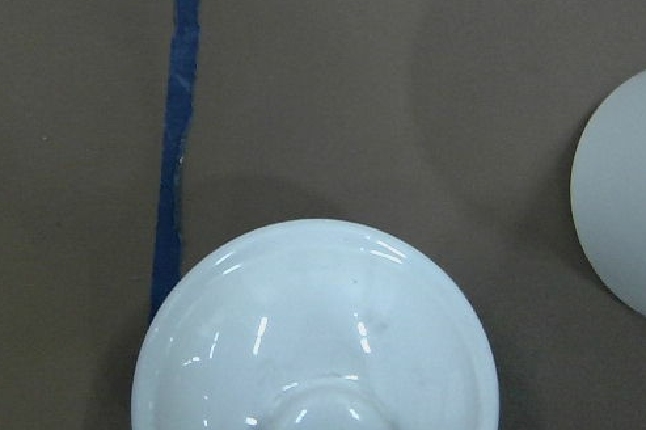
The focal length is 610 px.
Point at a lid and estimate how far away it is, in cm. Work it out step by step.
Pixel: (316, 345)
Edge pixels: (144, 340), (488, 340)
Span in the image = 488 − 144 = 344 px
True span ≈ 9.8 cm
Depth = focal length × true span / span in the image = 610 × 9.8 / 344 = 17.4 cm
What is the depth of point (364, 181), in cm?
21.6
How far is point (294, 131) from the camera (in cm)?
21.5
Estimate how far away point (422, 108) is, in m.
0.220
